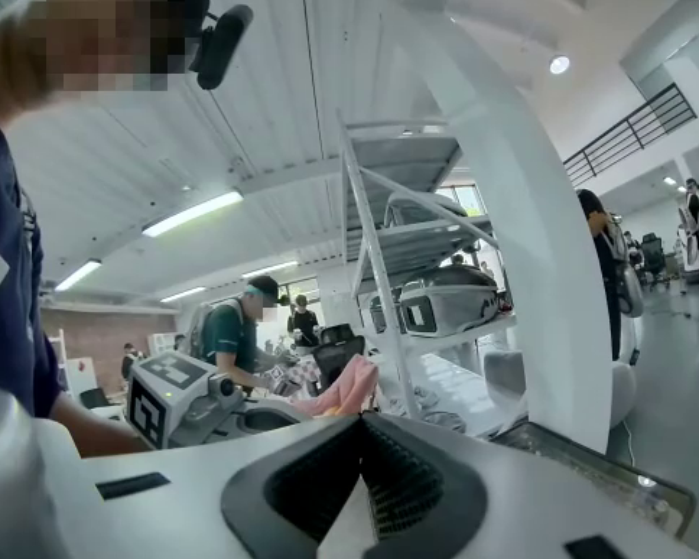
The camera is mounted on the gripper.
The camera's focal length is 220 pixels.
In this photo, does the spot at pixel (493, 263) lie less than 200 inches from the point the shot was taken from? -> Yes
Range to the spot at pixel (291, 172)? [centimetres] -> 216.1 centimetres
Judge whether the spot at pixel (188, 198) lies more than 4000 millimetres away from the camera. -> No
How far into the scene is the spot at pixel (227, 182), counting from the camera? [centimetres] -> 207.6 centimetres
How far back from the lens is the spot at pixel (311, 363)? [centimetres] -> 251.0 centimetres
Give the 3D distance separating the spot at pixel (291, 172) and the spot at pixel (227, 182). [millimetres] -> 679 millimetres
